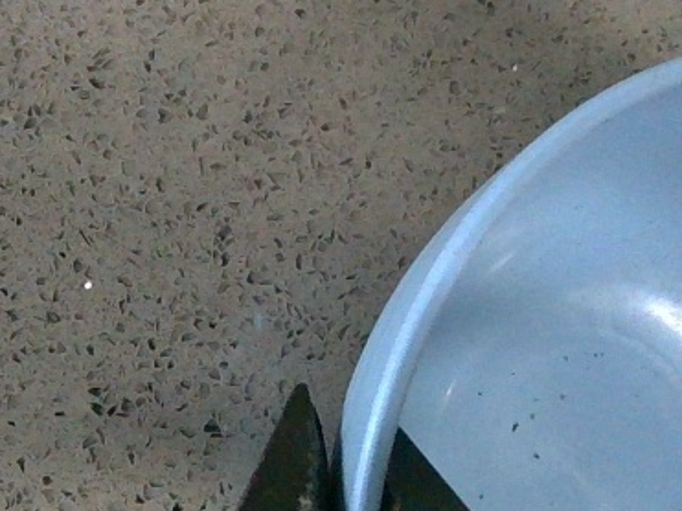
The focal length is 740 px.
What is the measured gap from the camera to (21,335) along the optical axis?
0.135 m

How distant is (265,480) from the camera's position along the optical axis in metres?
0.079

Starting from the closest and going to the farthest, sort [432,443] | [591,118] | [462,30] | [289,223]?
[591,118]
[432,443]
[289,223]
[462,30]

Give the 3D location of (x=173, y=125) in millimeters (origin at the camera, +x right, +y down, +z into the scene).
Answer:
(-35, -27, 151)

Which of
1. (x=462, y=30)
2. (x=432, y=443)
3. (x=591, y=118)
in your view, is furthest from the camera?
(x=462, y=30)

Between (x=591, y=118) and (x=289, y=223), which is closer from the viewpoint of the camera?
(x=591, y=118)

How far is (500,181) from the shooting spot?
8.2 cm

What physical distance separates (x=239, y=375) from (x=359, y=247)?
0.038 meters

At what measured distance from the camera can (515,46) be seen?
179mm

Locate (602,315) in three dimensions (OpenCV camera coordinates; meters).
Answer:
(0.046, 0.011, 0.137)

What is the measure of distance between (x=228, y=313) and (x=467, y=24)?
3.48 inches

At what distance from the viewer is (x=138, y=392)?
0.460 ft

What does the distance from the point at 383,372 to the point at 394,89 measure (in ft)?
0.337

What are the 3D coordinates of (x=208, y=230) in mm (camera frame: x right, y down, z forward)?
(-27, -5, 150)

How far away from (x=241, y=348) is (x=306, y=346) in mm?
14

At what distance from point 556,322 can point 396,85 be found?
66mm

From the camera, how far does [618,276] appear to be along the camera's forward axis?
134 mm

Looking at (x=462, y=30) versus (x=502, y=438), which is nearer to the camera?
(x=502, y=438)

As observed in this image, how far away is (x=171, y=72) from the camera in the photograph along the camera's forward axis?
15.3 centimetres

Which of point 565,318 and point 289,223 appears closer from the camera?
point 565,318

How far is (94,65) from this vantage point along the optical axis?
0.148 metres

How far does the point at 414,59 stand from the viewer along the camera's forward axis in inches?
6.72

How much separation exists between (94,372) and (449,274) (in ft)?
0.282
